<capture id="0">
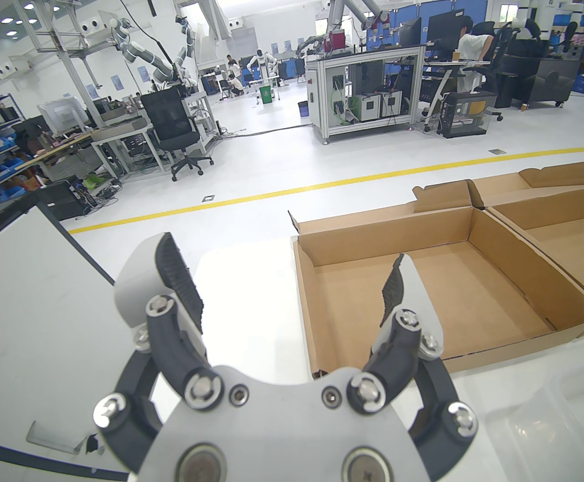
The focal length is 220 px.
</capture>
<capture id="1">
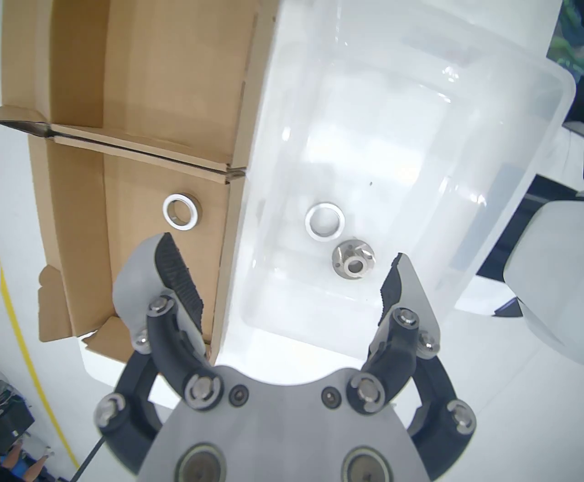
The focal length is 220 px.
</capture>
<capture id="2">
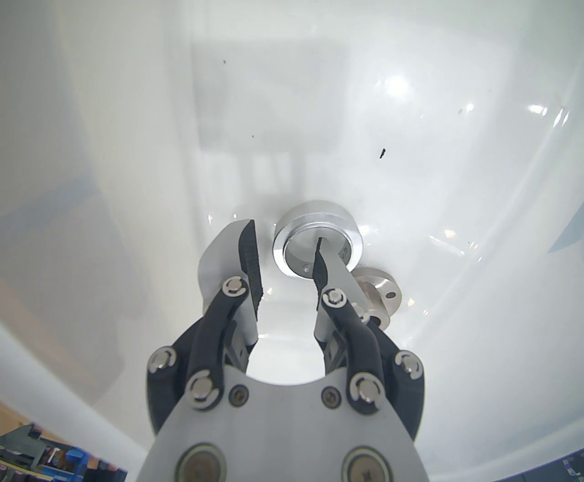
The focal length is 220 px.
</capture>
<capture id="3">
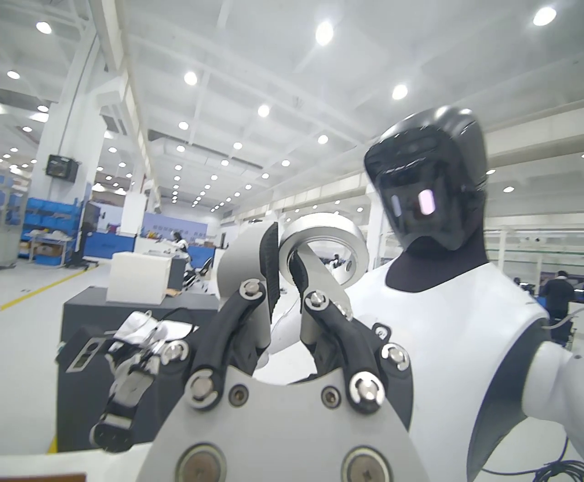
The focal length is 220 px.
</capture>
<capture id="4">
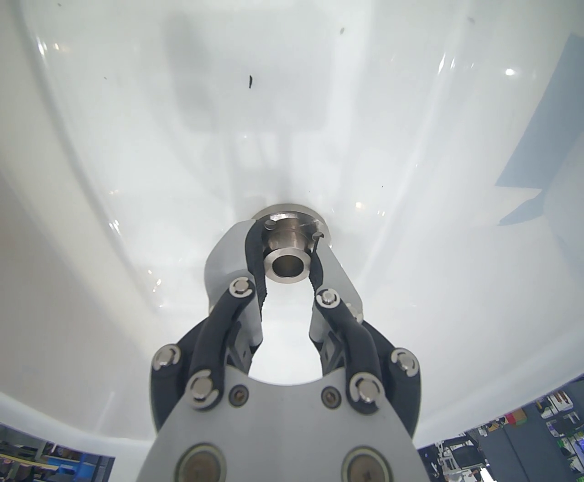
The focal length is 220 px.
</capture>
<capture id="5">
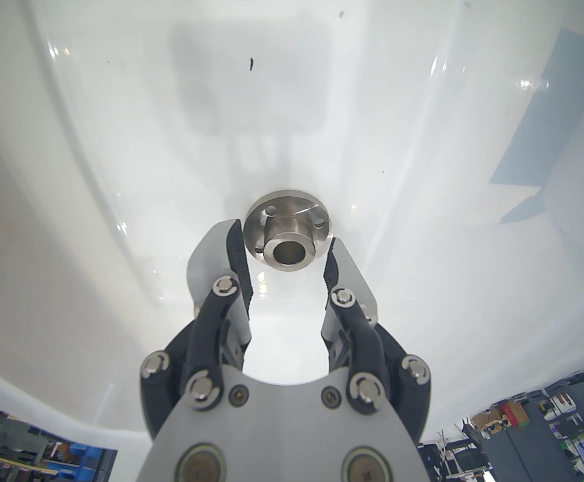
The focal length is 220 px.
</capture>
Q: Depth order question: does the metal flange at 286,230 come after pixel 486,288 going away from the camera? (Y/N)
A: N
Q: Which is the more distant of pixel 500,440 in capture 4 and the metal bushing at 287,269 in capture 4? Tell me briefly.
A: Pixel 500,440 in capture 4 sits farther back.
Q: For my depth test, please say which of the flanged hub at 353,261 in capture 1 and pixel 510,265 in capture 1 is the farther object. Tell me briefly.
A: Pixel 510,265 in capture 1, I'd say.
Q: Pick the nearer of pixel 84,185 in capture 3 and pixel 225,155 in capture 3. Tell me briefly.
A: Closer: pixel 84,185 in capture 3
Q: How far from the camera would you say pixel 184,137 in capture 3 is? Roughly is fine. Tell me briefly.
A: 23 ft from the camera.
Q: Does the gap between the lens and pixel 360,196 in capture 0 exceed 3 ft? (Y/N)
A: Y
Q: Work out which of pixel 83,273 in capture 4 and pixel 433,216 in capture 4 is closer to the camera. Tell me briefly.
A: Going with pixel 433,216 in capture 4.
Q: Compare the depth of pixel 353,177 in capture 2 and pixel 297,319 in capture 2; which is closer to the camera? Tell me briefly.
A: Pixel 353,177 in capture 2, by the look of it.
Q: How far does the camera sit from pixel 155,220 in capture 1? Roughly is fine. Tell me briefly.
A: Estimated at 1 ft.
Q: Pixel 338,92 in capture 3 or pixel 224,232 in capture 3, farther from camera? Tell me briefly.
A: It's pixel 224,232 in capture 3.
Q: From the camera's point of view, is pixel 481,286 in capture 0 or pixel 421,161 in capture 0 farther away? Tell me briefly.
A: Pixel 421,161 in capture 0 is further away.
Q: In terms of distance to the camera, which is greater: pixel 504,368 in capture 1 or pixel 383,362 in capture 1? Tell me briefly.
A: Pixel 504,368 in capture 1 is deeper.
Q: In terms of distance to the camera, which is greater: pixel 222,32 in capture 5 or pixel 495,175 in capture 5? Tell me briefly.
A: The farther one is pixel 495,175 in capture 5.
